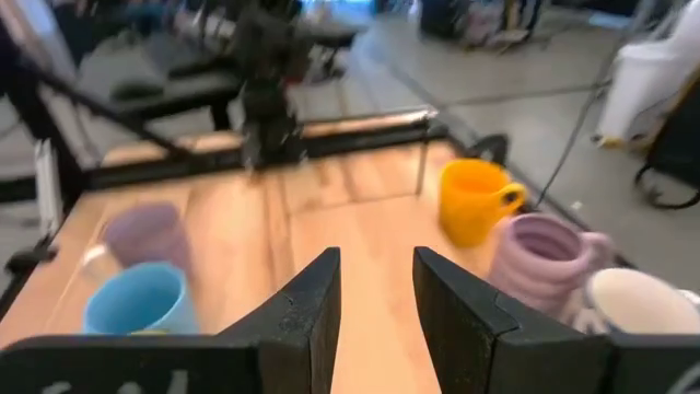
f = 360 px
Input: Assuming x increases rightward, does the lavender mug at (552,252) have a larger x-coordinate than the image's centre pixel?
Output: yes
Input: If a vertical crop line were drawn between the lavender mug at (552,252) and the blue mug at (142,301), which side, right or left, should you keep to retain the blue mug at (142,301)?
Output: left
Input: Cropping in from just one edge, from which edge, bottom or top, would the blue mug at (142,301) survive longer than the orange mug at (482,197)?
Output: top
Input: If I slice the image with a vertical cut through the gripper, which piece, left or right, would contain the orange mug at (482,197)?
Output: right
Input: In a horizontally mirrored copy of this shot, the orange mug at (482,197) sits on which side of the blue mug at (142,301), right or left?
Output: left
